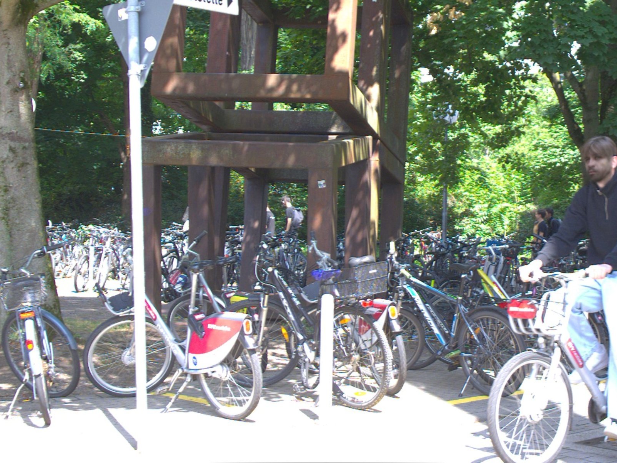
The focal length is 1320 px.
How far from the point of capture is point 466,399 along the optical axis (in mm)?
9808

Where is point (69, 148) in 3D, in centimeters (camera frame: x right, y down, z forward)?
(-770, -264, 4255)

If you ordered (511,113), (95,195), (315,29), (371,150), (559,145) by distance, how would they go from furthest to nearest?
(95,195)
(559,145)
(511,113)
(315,29)
(371,150)

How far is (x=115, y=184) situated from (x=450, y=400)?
117ft

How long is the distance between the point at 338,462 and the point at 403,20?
37.3 ft

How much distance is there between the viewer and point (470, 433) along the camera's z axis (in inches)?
339

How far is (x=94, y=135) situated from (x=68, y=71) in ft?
6.98

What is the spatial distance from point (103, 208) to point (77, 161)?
428 cm

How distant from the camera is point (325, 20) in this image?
18209mm

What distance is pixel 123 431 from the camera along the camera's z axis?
8.32 m

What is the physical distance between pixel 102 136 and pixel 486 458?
37.9 m

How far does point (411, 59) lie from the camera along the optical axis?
18.2 meters

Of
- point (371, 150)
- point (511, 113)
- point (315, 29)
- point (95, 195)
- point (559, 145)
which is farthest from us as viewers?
point (95, 195)

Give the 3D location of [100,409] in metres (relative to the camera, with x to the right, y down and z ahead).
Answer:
(-1.42, 1.20, 9.02)

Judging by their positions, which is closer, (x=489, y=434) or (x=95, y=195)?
(x=489, y=434)

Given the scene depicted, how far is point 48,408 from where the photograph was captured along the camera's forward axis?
328 inches

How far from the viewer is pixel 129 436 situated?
8.06 metres

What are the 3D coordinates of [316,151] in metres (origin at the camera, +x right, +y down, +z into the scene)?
(0.08, -0.82, 13.58)

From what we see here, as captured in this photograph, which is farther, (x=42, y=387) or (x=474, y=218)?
(x=474, y=218)

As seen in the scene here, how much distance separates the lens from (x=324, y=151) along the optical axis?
13.6 meters

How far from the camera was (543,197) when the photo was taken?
132 feet

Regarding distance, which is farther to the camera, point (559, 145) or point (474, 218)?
point (474, 218)

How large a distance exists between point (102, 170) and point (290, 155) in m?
34.0
